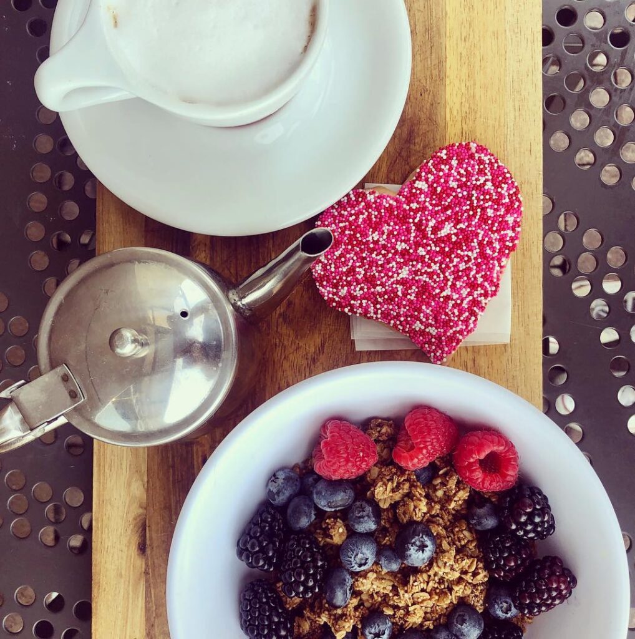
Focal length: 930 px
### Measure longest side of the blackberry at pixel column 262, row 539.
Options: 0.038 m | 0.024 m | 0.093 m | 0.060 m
0.024 m

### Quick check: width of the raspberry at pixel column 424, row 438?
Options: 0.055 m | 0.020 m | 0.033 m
0.020 m

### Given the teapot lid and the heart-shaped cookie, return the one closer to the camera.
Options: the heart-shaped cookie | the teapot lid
the teapot lid

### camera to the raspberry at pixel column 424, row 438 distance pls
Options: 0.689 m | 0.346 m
0.346 m

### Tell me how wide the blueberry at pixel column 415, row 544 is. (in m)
0.015 m

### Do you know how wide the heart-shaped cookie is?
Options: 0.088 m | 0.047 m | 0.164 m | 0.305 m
0.088 m

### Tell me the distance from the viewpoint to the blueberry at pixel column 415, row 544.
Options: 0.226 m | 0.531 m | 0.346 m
0.346 m

